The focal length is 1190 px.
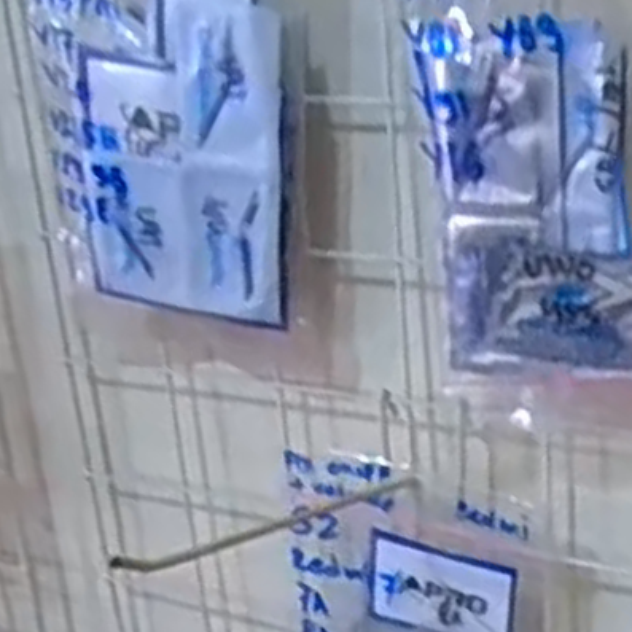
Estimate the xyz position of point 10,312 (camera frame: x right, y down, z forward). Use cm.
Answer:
(-14.6, -0.1, 58.5)

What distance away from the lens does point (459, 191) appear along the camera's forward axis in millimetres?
418

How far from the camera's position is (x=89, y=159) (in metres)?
0.491

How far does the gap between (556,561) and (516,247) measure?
134 mm

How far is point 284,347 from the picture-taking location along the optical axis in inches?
19.44

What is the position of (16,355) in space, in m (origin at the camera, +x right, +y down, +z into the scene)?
(-0.144, 0.020, 0.591)

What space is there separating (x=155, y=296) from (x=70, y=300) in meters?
0.059

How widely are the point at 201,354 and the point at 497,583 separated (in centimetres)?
16.7

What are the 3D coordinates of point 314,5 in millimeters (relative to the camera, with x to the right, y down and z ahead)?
(0, -113, 445)

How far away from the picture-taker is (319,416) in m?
0.513

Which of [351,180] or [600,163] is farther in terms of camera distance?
[351,180]

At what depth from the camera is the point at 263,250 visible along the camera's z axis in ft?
1.521

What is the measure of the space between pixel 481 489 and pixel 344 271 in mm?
105

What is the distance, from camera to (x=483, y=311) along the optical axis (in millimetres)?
422

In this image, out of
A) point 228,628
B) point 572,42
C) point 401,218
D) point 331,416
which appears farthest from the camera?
point 228,628

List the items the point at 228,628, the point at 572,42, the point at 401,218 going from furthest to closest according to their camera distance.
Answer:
the point at 228,628, the point at 401,218, the point at 572,42

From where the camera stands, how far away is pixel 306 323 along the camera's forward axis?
0.485 metres

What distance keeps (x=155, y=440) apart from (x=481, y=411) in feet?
0.563

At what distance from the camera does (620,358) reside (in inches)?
15.86

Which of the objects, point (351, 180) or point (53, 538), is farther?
point (53, 538)

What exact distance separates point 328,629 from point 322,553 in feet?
0.126

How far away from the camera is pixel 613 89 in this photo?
0.385 meters

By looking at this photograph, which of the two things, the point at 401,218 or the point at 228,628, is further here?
the point at 228,628
